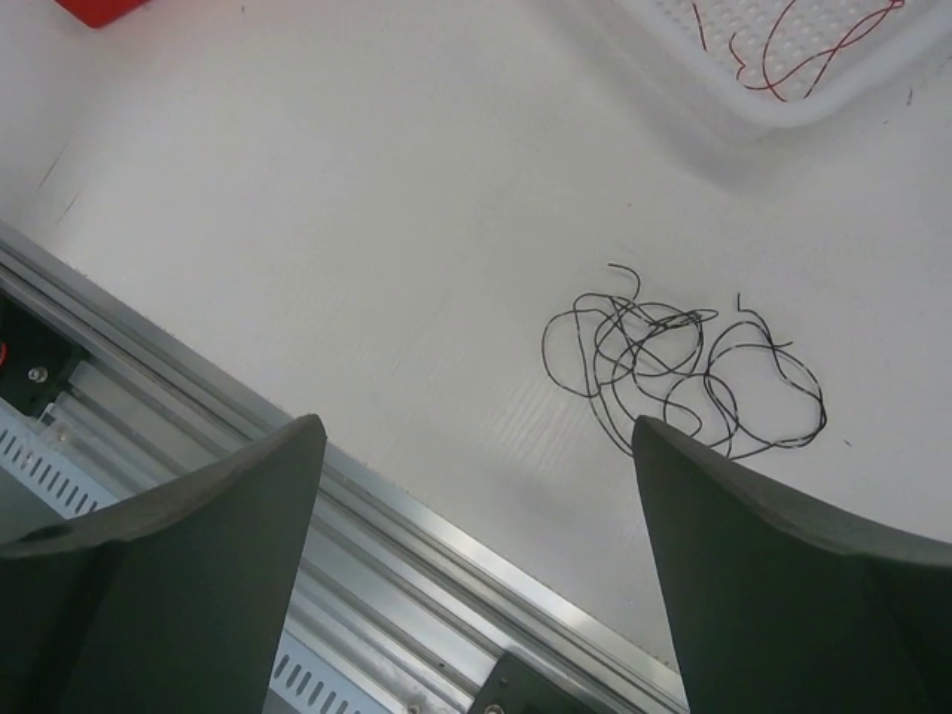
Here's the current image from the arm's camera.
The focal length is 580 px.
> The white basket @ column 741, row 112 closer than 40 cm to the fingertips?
yes
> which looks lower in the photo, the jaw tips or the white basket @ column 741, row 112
the jaw tips
